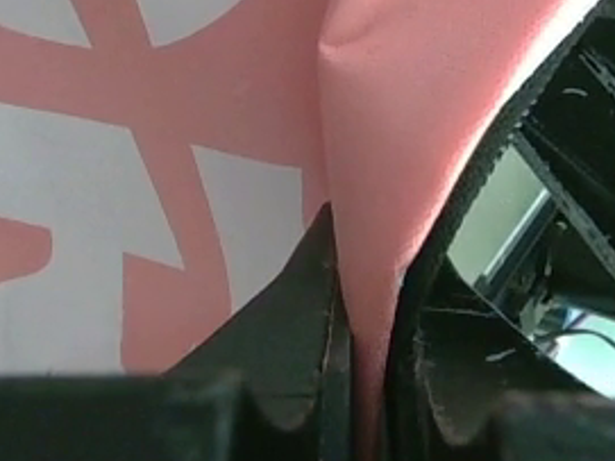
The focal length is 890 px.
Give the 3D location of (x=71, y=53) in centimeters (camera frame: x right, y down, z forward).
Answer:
(-5.2, -3.9, 19.4)

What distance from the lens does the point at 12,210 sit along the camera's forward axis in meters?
0.213

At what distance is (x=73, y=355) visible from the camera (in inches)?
8.71

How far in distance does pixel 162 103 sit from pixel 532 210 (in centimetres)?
42.6

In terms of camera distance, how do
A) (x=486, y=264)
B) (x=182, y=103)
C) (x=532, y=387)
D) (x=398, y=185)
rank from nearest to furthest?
(x=532, y=387) → (x=398, y=185) → (x=182, y=103) → (x=486, y=264)

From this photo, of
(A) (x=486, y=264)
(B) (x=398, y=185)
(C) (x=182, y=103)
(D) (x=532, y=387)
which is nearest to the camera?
(D) (x=532, y=387)

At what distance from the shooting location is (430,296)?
0.101m

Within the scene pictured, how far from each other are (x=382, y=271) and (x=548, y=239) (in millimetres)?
507

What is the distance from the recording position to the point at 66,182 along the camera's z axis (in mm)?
206

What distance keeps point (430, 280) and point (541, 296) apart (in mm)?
507

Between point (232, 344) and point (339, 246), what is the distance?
22mm

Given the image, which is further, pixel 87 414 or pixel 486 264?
pixel 486 264

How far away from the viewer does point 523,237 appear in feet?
1.880

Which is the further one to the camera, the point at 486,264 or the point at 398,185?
the point at 486,264

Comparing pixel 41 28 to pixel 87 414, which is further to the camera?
pixel 41 28

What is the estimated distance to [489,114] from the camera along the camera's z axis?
0.094 meters

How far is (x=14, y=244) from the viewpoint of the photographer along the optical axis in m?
0.217

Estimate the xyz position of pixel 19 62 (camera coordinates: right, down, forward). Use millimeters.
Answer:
(-64, -38, 199)

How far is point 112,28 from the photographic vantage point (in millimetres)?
188

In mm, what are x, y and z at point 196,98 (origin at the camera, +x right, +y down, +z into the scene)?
(-23, -27, 182)

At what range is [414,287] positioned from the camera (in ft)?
0.342

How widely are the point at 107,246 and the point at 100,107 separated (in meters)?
0.032

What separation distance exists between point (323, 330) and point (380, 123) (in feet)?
0.080
